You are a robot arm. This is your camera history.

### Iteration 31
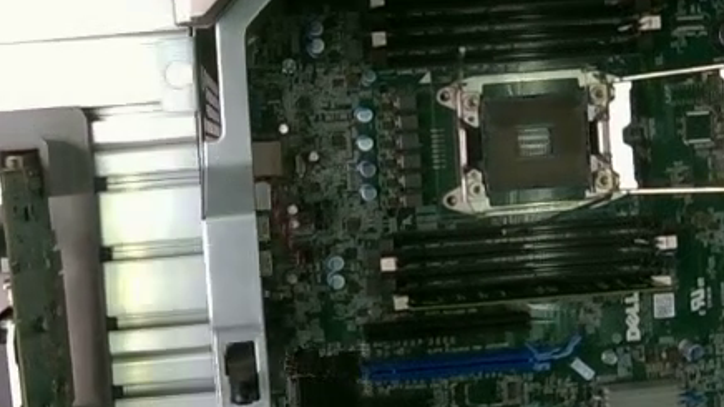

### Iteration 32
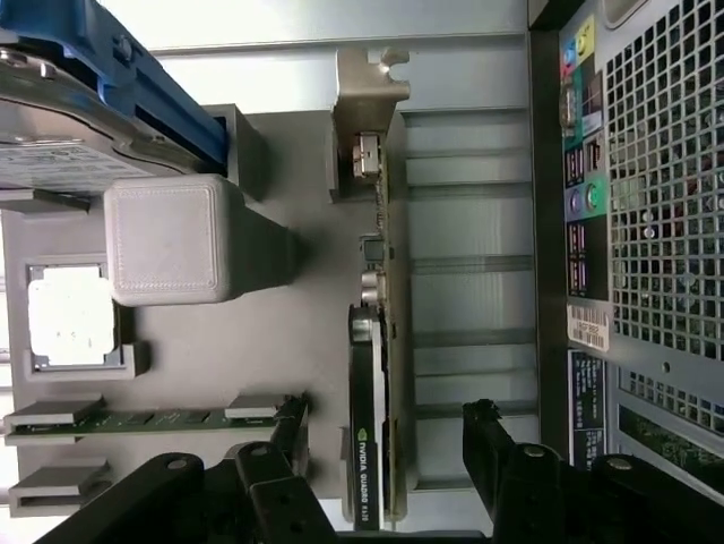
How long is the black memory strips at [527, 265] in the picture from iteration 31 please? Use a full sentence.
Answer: The real-world length of the black memory strips at [527, 265] in the picture from iteration 31 comes to approximately 15.6 cm.
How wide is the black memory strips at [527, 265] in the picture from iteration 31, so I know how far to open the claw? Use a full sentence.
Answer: The estimated width of the black memory strips at [527, 265] in the picture from iteration 31 is 3.9 cm.
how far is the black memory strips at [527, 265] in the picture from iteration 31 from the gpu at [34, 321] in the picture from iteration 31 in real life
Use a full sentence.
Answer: The actual distance between the gpu at [34, 321] in the picture from iteration 31 and the black memory strips at [527, 265] in the picture from iteration 31 is close to 25.5 cm.
